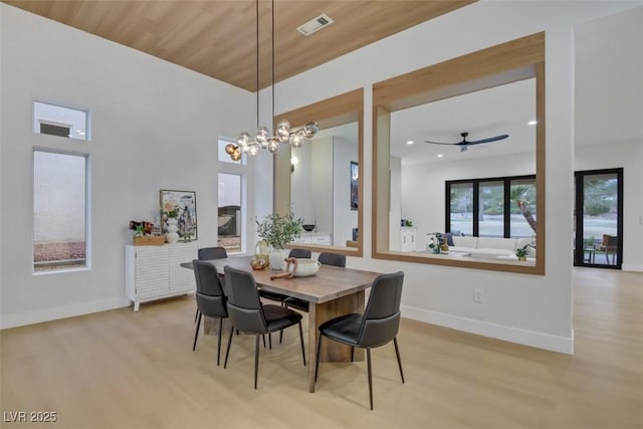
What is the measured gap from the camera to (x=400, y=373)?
2.36 m

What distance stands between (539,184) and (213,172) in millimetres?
4503

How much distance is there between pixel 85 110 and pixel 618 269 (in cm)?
1059

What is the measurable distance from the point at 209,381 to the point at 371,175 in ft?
9.62

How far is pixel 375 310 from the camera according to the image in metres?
2.03

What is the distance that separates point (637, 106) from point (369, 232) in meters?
4.82

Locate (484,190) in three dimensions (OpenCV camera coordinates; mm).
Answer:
(4794, -708, 9078)

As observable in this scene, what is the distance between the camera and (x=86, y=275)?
3916mm

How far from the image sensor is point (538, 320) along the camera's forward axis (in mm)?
2941

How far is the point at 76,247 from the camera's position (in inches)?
156

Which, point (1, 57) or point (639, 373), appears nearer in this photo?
point (639, 373)

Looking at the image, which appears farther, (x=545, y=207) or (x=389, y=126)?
(x=389, y=126)

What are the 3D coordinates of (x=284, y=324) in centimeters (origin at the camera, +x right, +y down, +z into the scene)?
(-29, 87, 246)

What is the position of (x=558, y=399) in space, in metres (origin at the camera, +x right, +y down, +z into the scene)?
(1.61, 1.26, 2.11)

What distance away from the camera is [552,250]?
9.42 ft

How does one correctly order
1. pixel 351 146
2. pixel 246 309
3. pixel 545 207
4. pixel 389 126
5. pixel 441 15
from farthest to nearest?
pixel 351 146 → pixel 389 126 → pixel 441 15 → pixel 545 207 → pixel 246 309

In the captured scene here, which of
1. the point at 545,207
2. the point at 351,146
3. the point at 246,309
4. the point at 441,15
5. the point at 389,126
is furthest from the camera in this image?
the point at 351,146

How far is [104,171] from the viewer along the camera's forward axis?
159 inches

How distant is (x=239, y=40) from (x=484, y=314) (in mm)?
4383

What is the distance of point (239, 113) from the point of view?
219 inches

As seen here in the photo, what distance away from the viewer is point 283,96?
5.35 m

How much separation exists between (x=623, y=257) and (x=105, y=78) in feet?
34.7

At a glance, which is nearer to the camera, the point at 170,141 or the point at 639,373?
the point at 639,373
